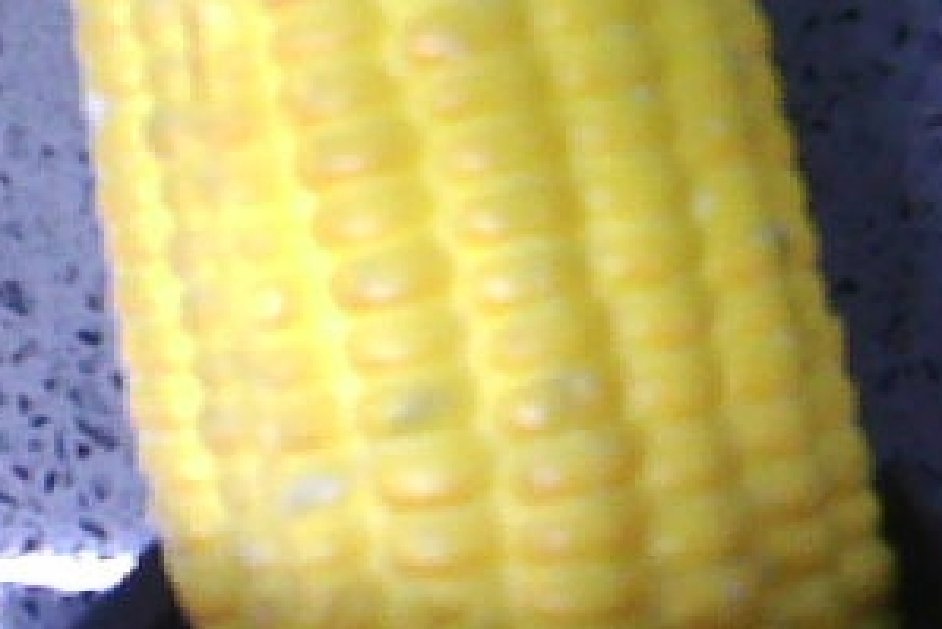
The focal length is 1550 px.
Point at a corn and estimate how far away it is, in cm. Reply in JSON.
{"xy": [494, 409], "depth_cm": 8.3}
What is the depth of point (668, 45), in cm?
8.9
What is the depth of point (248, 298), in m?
0.087
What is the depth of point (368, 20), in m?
0.085
